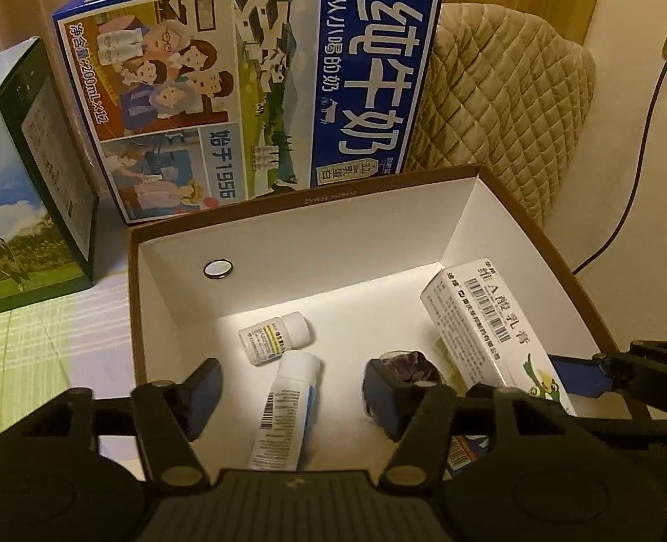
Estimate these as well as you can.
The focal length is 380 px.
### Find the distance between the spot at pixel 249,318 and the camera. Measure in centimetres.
Estimated at 29.6 cm.

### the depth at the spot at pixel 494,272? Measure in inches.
7.8 in or so.

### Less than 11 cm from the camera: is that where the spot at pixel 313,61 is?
no

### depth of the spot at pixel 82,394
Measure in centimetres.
7.7 cm.

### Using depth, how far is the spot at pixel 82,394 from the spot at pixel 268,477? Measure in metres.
I'd say 0.054 m.

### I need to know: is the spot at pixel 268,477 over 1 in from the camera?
yes

